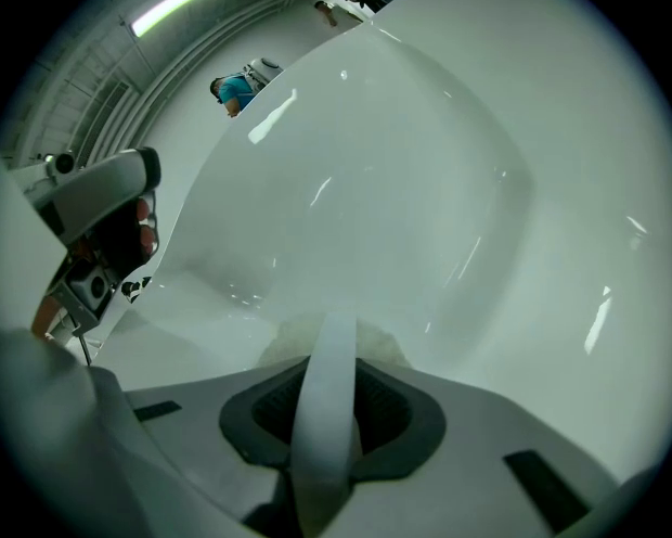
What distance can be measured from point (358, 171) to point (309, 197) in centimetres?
8.3

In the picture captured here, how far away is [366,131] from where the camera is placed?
0.700 ft

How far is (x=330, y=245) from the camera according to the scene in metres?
0.232

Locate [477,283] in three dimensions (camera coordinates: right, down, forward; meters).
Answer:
(0.263, 0.025, 0.248)

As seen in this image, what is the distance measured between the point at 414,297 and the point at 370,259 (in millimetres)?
97

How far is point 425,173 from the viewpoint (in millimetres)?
237

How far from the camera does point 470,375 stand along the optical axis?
0.210 m

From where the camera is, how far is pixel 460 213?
252mm

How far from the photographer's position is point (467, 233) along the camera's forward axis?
25.5cm

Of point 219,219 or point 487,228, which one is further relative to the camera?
point 487,228

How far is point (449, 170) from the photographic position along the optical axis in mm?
238

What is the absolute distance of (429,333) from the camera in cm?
24.8

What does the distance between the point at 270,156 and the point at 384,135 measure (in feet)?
0.585

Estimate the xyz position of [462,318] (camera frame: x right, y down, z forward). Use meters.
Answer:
(0.229, 0.087, 0.245)

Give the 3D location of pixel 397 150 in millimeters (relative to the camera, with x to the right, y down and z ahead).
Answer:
(97, -193, 225)

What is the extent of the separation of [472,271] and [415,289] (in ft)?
0.414

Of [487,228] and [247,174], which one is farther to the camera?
[487,228]

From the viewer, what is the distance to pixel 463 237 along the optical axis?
255mm

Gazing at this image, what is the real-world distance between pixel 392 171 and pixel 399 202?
1.97 inches

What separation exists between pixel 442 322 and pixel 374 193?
24.5 cm
